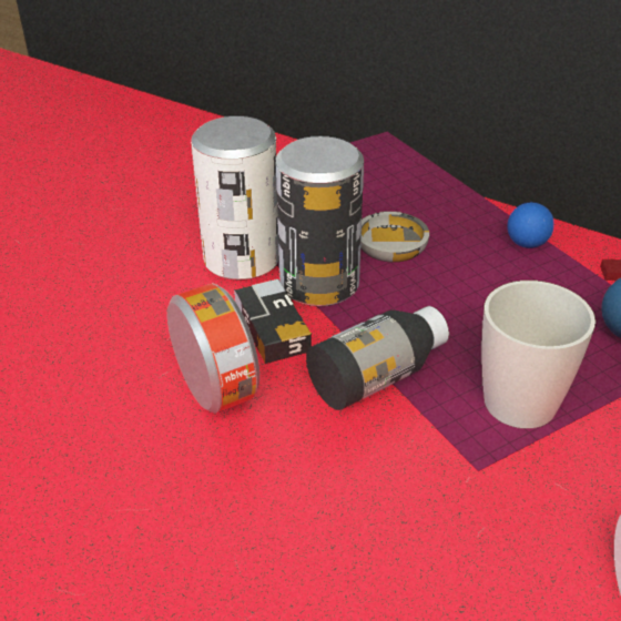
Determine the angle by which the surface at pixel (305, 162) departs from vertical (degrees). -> 90
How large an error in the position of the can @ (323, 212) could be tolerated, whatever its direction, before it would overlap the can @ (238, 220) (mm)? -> 10
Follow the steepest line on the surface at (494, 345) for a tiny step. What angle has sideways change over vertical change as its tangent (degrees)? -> 4
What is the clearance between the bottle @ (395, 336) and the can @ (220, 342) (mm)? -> 42
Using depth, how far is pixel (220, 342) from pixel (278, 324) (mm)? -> 103
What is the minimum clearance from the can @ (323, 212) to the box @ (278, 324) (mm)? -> 4
